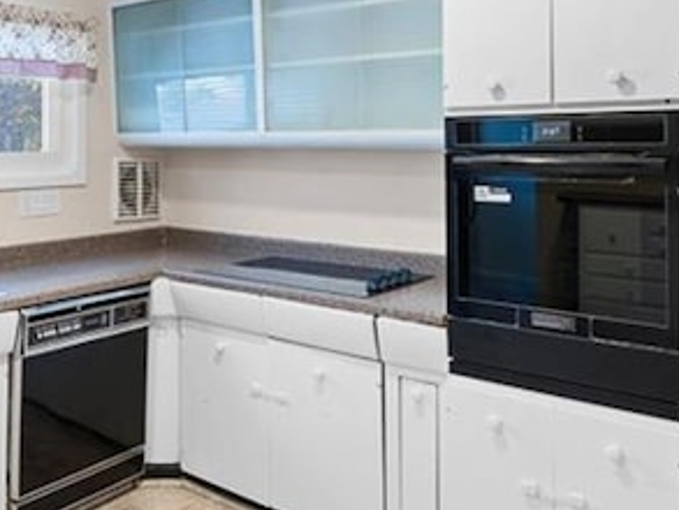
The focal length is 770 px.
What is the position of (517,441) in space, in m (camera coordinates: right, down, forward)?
(0.46, 0.48, 2.24)

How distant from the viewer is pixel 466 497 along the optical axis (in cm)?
235

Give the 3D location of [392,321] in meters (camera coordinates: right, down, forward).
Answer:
(0.15, 0.19, 2.44)

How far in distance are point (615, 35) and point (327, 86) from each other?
1.14 m

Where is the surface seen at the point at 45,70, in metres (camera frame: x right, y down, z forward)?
(-1.28, -0.79, 3.14)

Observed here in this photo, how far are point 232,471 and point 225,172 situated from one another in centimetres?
131

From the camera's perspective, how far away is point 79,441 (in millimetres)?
2789

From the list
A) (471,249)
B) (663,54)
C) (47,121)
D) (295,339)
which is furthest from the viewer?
(47,121)

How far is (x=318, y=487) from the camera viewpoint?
2740 mm

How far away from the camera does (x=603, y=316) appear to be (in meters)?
2.10

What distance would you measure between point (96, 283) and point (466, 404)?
134 centimetres

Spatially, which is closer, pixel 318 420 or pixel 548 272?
pixel 548 272

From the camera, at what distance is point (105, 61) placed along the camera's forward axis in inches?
136

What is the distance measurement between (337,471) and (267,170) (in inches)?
51.8

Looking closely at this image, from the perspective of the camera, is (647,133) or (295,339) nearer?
(647,133)

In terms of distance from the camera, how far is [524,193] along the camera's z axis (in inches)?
85.1

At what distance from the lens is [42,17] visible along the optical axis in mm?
3101

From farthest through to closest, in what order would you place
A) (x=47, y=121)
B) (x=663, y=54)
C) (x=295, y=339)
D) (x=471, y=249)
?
1. (x=47, y=121)
2. (x=295, y=339)
3. (x=471, y=249)
4. (x=663, y=54)

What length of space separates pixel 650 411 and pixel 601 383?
12 centimetres

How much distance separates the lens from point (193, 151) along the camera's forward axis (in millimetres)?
3623

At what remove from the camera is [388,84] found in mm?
2702

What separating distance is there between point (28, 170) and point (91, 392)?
104cm

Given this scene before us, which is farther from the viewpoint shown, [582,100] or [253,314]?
[253,314]
